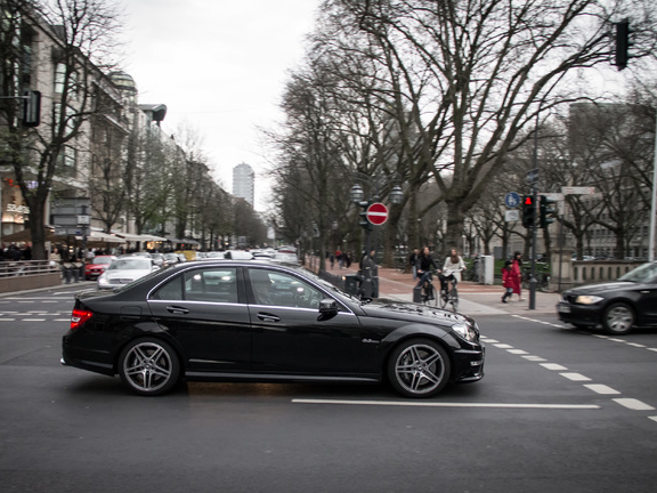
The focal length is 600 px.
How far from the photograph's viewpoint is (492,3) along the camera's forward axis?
23.8 m

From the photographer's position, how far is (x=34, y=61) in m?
34.0

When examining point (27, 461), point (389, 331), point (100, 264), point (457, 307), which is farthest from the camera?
point (100, 264)

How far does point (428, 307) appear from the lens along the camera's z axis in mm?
7396

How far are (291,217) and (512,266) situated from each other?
49.3m

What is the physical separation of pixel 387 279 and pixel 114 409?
28.8 m

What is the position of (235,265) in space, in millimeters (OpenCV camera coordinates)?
(-1062, 215, 6858)

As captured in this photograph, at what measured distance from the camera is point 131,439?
5.13 meters

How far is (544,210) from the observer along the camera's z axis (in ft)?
58.2

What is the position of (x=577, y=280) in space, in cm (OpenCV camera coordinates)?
(1026, 139, 2492)

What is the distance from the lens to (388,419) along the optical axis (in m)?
5.84

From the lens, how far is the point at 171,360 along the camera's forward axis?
6.56m

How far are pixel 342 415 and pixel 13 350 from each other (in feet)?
21.0

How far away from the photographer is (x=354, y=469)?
448cm

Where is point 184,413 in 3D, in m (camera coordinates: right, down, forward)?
(-1.44, 1.66, 5.97)

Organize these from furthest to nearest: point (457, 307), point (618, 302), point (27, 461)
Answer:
point (457, 307)
point (618, 302)
point (27, 461)

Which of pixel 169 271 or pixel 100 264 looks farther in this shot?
pixel 100 264

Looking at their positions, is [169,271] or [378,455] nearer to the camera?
[378,455]

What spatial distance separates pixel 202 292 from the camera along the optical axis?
674cm

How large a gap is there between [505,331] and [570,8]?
16491mm

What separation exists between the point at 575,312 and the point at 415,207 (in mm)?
28238

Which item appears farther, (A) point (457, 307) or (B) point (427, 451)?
(A) point (457, 307)

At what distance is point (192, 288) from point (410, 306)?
8.47ft
